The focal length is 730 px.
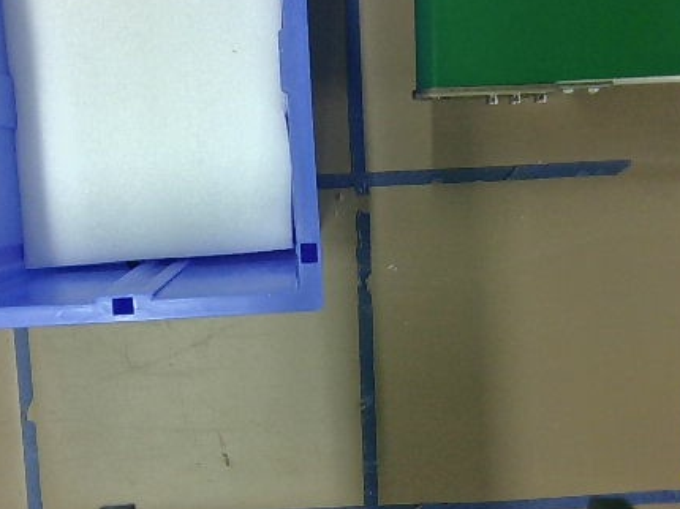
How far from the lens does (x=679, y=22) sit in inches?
16.85

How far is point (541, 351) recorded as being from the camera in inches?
20.47

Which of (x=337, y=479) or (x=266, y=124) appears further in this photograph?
(x=337, y=479)

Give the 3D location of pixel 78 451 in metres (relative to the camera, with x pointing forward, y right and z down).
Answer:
(0.513, -0.187, 0.141)

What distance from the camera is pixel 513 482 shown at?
530mm

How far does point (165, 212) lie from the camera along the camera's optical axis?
1.506 feet

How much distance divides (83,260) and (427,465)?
0.278 meters

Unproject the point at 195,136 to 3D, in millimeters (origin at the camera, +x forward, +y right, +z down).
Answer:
(456, -91, -74)

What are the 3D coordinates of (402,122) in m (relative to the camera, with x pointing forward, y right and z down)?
(0.496, 0.042, -0.089)

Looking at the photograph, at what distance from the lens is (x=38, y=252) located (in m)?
0.456

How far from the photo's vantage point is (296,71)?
0.357 meters

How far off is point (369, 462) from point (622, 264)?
224mm

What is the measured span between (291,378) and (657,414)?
26.0 centimetres

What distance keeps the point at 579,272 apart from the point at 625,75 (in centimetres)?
14.4

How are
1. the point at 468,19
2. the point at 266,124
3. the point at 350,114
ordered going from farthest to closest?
1. the point at 350,114
2. the point at 266,124
3. the point at 468,19

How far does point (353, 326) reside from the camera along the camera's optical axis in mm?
511

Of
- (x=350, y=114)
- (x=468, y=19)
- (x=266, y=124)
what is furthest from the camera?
(x=350, y=114)

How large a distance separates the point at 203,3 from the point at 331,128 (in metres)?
0.115

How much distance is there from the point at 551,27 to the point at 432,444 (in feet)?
0.947

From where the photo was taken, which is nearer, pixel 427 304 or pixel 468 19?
pixel 468 19

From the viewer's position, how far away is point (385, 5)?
1.597 ft

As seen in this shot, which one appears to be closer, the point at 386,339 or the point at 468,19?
the point at 468,19

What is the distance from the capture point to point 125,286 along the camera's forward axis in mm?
392
